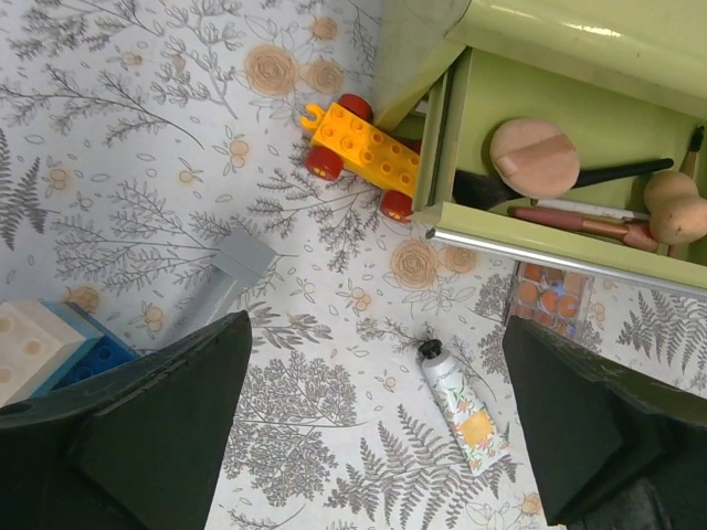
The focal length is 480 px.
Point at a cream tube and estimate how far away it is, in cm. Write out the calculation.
Position in the image: (483, 444)
Endpoints: (443, 412), (475, 396)
Size in pixels = √((475 - 443)² + (412 - 396)²) = 36 px
True size ≈ 2.8 cm
Depth = focal length × true size / size in pixels = 480 × 2.8 / 36 = 37.3 cm
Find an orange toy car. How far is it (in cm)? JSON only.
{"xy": [350, 146], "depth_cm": 33.7}
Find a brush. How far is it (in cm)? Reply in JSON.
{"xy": [479, 192], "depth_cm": 29.4}
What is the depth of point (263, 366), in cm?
33.6
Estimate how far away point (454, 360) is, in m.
0.357
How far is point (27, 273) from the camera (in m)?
0.299
